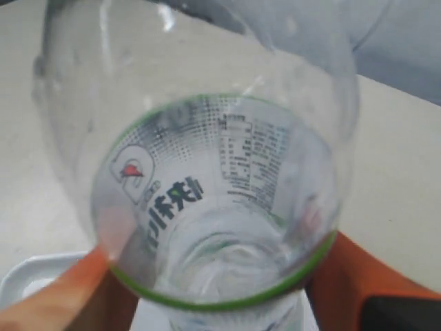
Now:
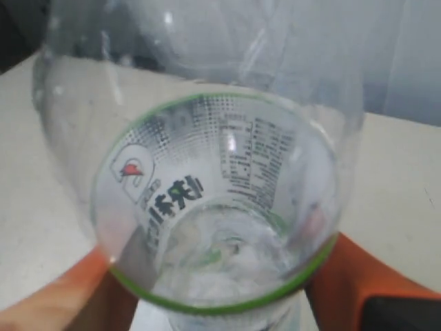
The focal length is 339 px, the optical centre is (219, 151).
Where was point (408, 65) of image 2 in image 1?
out of view
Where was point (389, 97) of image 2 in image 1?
out of view
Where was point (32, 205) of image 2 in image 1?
[51, 136]
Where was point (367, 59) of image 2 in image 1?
out of view
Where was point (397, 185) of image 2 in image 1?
out of view
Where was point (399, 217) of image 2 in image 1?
out of view
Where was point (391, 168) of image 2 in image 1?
out of view
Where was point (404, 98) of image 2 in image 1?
out of view
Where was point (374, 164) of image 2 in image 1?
out of view
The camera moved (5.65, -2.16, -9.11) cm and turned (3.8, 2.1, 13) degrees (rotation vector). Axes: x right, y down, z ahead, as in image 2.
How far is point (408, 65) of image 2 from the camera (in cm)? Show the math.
Same point in image 1: out of view, so can't triangulate
Depth ≈ 52.6 cm
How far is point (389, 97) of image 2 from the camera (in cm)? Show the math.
Same point in image 1: out of view, so can't triangulate
Depth ≈ 58.6 cm
